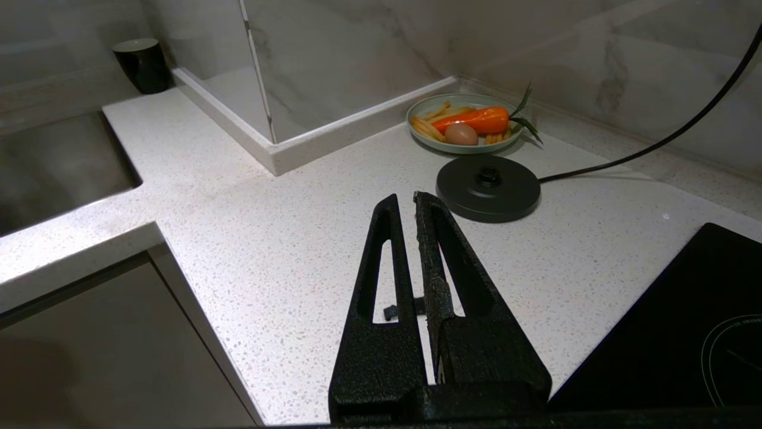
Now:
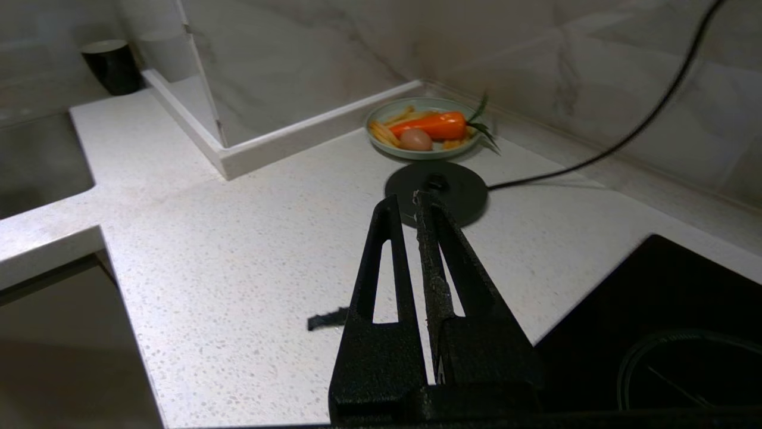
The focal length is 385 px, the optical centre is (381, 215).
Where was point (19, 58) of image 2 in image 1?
[51, 57]
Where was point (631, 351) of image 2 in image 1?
[706, 334]
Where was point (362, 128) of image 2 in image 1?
[403, 124]
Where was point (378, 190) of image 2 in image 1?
[429, 183]
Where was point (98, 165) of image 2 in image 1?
[142, 163]
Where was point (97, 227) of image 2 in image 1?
[153, 224]
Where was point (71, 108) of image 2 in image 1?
[104, 107]
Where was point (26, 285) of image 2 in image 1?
[84, 281]
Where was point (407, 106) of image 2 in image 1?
[444, 102]
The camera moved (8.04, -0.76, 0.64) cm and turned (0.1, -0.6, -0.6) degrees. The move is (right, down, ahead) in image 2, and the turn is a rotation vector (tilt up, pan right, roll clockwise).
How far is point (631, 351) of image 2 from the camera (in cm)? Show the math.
Match in image 1: (706, 334)
Lens distortion: small
With the camera's turn undone = (706, 334) rotated by (-0.1, 0.6, 0.6) degrees = (712, 339)
Parallax in x = 712 - 631 = 81 px
Pixels from centre = 712 - 381 = 331 px
Depth = (focal length * move right - pixels from centre * move ahead) / parallax = (385 * 8.04 - 331 * 0.64) / 81 = (3095.4 - 211.84) / 81 = 2883.56 / 81 = 35.6 cm
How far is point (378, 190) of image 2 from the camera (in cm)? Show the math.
Match in image 1: (429, 183)
Lens distortion: small
With the camera's turn undone = (429, 183) rotated by (-0.1, 0.6, 0.6) degrees = (433, 184)
Parallax in x = 433 - 378 = 55 px
Pixels from centre = 433 - 381 = 52 px
Depth = (focal length * move right - pixels from centre * move ahead) / parallax = (385 * 8.04 - 52 * 0.64) / 55 = (3095.4 - 33.28) / 55 = 3062.12 / 55 = 55.7 cm
